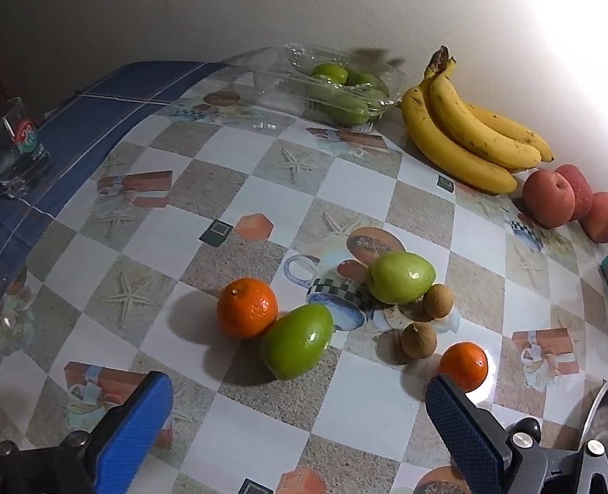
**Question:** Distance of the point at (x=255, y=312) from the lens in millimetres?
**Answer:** 182

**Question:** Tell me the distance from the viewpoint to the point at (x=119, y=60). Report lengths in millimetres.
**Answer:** 500

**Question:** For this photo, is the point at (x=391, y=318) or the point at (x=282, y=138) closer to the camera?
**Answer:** point at (x=391, y=318)

